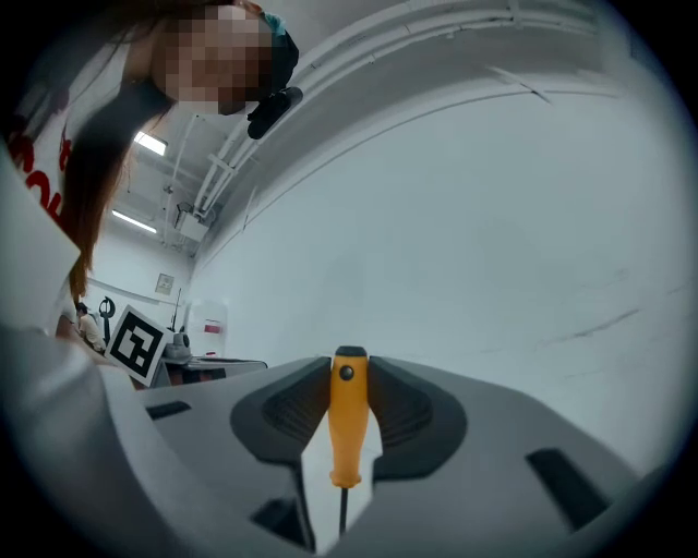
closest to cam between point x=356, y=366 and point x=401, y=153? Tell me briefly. The nearer one is point x=356, y=366.
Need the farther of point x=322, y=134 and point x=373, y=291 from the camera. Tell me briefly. The more distant is point x=322, y=134.
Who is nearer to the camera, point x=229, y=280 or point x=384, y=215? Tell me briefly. point x=384, y=215
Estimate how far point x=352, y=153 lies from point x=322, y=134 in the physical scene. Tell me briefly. I'd say 61.1 centimetres.
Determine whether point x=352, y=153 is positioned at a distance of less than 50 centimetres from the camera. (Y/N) N
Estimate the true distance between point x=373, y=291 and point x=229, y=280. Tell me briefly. About 122.8 centimetres, straight-line.
